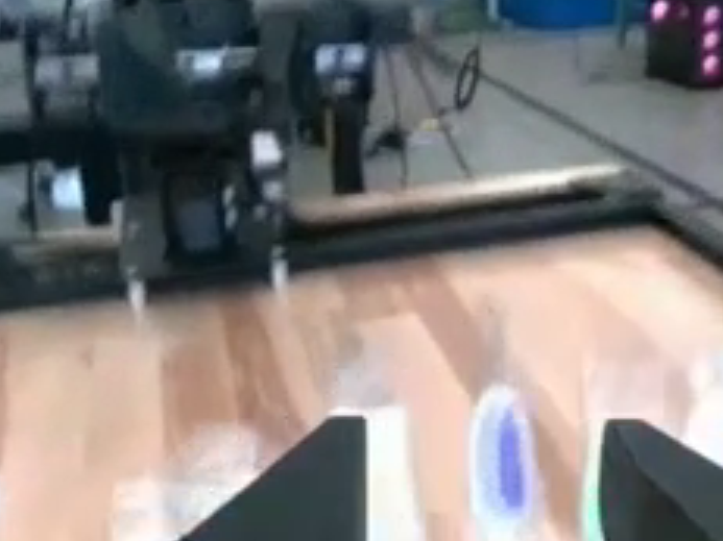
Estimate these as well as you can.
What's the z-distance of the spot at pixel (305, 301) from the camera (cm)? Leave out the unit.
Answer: 74.1
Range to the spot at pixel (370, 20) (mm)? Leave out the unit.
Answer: 564
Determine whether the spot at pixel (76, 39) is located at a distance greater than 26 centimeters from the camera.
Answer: yes
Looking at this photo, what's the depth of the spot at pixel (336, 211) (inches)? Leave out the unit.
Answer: 34.8
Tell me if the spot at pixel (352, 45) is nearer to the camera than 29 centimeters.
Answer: no
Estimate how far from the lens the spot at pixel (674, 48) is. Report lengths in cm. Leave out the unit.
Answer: 516.1
